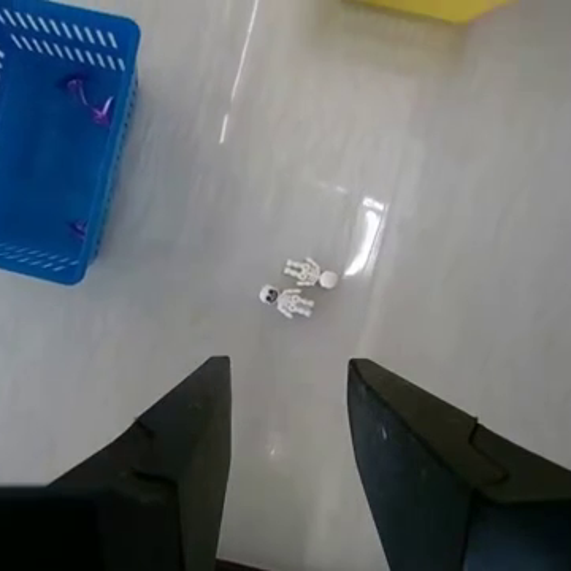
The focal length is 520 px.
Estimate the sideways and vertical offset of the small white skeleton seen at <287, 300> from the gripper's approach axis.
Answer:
17 millimeters right, 65 millimeters down.
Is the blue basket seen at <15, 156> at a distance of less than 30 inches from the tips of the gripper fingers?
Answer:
Yes.
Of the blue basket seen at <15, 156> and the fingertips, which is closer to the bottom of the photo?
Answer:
The fingertips.
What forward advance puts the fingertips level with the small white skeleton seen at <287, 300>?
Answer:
~216 millimeters.
